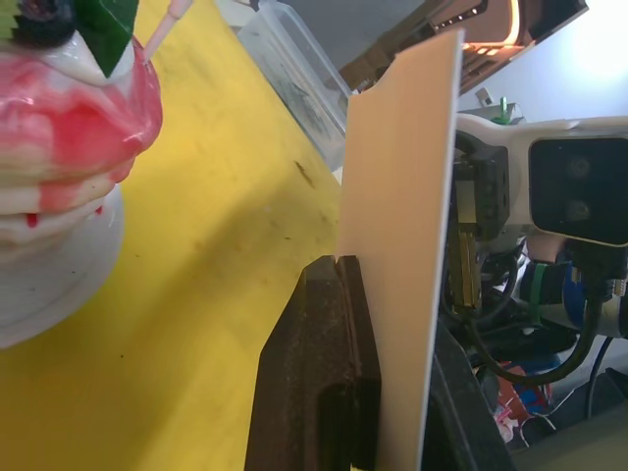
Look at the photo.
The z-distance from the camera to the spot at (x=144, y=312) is 152 mm.
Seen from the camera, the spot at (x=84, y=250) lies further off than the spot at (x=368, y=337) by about 63 mm.
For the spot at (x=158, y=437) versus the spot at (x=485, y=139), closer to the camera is the spot at (x=158, y=437).
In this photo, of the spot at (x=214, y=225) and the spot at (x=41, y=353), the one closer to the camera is the spot at (x=41, y=353).
